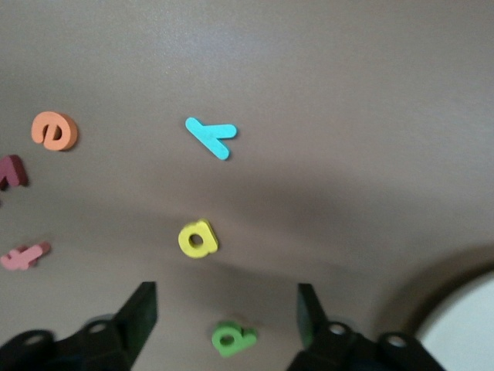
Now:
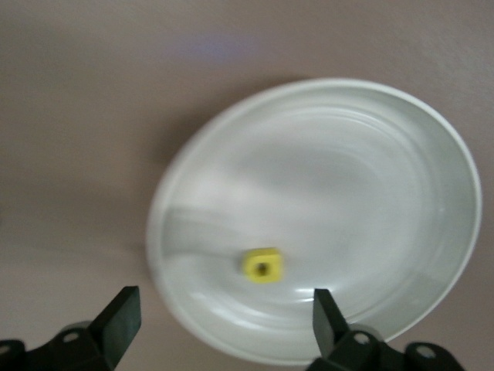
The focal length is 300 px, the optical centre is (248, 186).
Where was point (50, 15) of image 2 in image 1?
[353, 201]
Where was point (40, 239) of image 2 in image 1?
[290, 352]
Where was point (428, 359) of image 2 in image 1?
on the gripper
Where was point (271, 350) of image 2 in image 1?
out of view
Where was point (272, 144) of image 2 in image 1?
out of view
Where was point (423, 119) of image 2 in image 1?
out of view
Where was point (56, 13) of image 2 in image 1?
[358, 199]
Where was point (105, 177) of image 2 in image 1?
[357, 308]
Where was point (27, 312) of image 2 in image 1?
out of view
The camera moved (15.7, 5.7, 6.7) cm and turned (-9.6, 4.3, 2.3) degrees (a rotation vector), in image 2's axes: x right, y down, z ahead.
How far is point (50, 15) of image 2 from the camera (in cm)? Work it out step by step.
Same point in image 1: (353, 201)
Lens distortion: small
Without the rotation = (353, 201) rotated by (9.6, -4.3, -2.3) degrees = (328, 147)
Disparity in x = 328 - 50 = 278 px
Pixels from centre = 328 - 248 = 80 px
Depth = (focal length * move right - pixels from centre * move ahead) / disparity = (300 * 15.7 - 80 * 6.7) / 278 = (4710 - 536) / 278 = 4174 / 278 = 15.0 cm
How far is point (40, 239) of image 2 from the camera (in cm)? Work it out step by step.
Same point in image 1: (290, 352)
Lens distortion: small
Without the rotation = (290, 352) rotated by (9.6, -4.3, -2.3) degrees = (270, 289)
Disparity in x = 270 - 40 = 230 px
Pixels from centre = 270 - 248 = 22 px
Depth = (focal length * move right - pixels from centre * move ahead) / disparity = (300 * 15.7 - 22 * 6.7) / 230 = (4710 - 147.4) / 230 = 4562.6 / 230 = 19.8 cm
